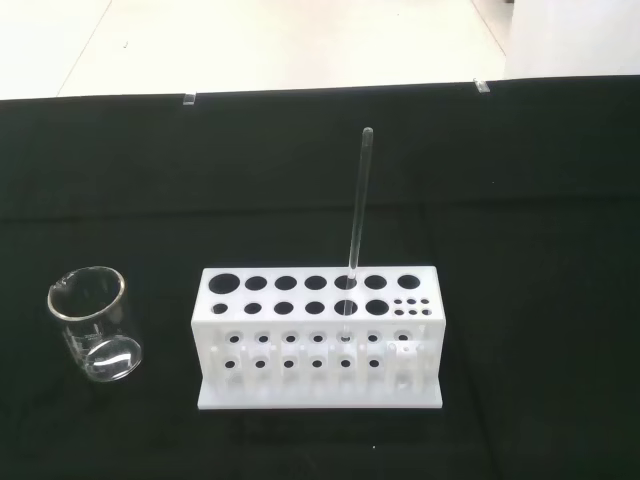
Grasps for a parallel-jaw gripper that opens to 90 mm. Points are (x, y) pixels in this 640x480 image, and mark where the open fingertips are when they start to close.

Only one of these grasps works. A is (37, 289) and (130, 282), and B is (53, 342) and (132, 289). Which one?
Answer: B

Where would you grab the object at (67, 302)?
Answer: [[45, 332], [141, 295]]

